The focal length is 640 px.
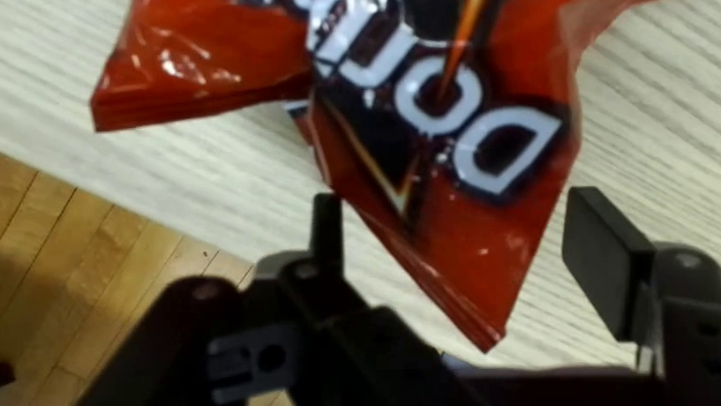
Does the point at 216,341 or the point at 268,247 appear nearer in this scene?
the point at 216,341

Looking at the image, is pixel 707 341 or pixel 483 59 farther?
pixel 483 59

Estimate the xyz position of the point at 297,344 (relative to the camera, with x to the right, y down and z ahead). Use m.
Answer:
(-0.011, 0.024, 0.113)

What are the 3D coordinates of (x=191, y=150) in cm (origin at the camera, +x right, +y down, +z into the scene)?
(-4.7, -1.5, 17.9)

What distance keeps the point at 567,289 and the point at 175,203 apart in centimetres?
12.4

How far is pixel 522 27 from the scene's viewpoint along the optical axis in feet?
0.37

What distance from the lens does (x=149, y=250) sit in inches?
40.16

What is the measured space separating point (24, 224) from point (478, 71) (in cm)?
103.0

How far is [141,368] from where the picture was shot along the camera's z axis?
0.315ft

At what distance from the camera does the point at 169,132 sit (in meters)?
0.18

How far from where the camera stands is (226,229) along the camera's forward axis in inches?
7.52

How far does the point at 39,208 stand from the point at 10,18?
91.4 cm

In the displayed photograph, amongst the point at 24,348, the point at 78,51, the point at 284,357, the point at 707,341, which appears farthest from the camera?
the point at 24,348

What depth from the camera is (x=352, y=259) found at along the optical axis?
0.20m

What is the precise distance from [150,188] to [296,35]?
84 mm

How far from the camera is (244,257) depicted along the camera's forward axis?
196mm

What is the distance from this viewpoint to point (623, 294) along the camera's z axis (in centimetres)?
13.4
